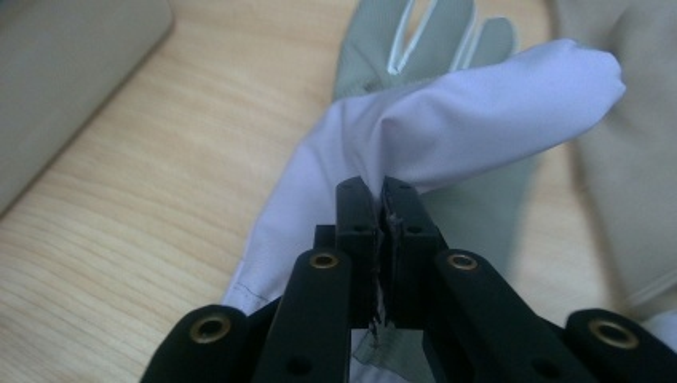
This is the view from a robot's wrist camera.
(1) Please verify whether the lens is less than 50 cm from the spot at x=302, y=69. True or false?
Solution: true
(2) So is the spot at x=253, y=213 further from the camera than 8 cm, would you say? True or false?
Solution: true
(3) Answer this for the image: the spot at x=443, y=288 closer to the camera than the spot at x=229, y=50? True or false?
Solution: true
(4) How far do you reckon the spot at x=181, y=43 is from the spot at x=443, y=288 (cm)? Reply in plain English.
Solution: The real-world distance between the spot at x=181, y=43 and the spot at x=443, y=288 is approximately 26 cm.
(5) depth check: the spot at x=181, y=43 vs the spot at x=142, y=252, which is farther
Reply in plain English.
Solution: In this photo, of the spot at x=181, y=43 and the spot at x=142, y=252, the more distant one is the spot at x=181, y=43.
